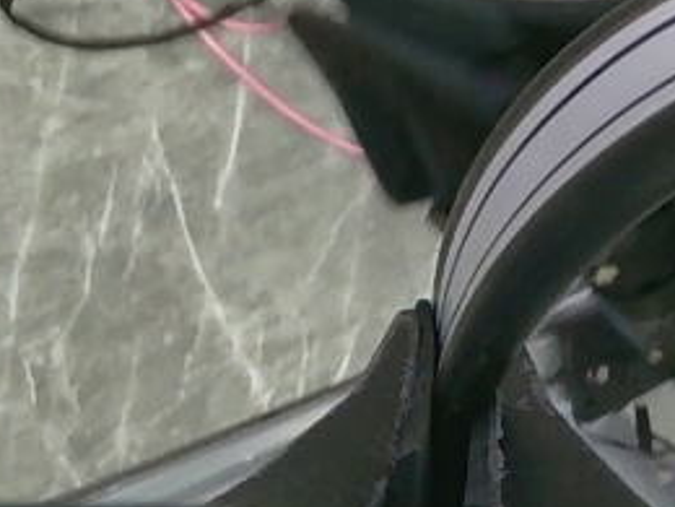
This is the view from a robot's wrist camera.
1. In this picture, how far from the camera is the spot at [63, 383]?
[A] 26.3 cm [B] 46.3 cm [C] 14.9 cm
[B]
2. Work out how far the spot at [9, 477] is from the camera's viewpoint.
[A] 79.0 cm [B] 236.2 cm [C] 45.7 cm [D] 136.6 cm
[C]
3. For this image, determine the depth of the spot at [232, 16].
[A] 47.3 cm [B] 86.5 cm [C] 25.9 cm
[A]
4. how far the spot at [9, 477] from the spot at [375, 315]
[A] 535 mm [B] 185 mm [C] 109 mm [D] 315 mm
[B]
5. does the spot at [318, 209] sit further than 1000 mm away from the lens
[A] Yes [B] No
[B]
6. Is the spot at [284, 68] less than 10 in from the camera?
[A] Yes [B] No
[B]
